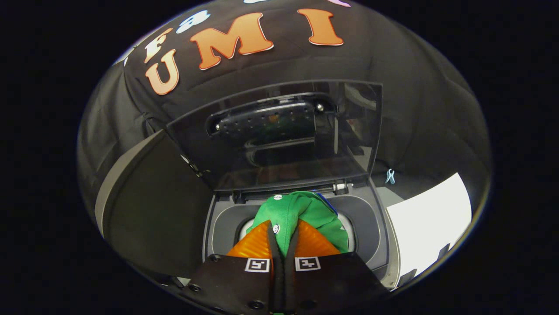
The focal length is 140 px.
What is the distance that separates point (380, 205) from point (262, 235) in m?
0.249

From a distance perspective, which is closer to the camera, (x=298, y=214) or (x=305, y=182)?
(x=298, y=214)

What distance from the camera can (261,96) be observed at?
0.595ft

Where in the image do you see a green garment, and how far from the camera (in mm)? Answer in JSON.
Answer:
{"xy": [301, 216], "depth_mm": 137}

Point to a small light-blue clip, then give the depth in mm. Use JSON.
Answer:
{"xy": [389, 176], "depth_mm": 897}

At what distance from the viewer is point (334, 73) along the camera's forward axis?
0.516 m

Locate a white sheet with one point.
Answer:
(430, 218)

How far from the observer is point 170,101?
0.628 m

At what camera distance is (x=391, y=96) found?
20.50 inches

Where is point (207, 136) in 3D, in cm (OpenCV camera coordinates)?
(-14.2, -5.8, 23.9)

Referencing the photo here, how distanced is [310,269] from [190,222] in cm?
34.3

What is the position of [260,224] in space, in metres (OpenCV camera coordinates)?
(-0.021, 0.065, 0.122)

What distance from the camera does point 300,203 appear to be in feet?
0.473

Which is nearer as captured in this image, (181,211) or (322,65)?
(181,211)

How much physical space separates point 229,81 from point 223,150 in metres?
0.557

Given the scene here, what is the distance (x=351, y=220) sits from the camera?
293 mm

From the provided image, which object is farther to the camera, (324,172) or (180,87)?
(180,87)

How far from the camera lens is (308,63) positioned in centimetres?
49.2

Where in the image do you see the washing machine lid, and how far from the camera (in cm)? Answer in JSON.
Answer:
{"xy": [279, 135], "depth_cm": 23.4}

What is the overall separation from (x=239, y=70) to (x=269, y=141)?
22.69 inches

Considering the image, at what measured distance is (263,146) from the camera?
0.255m
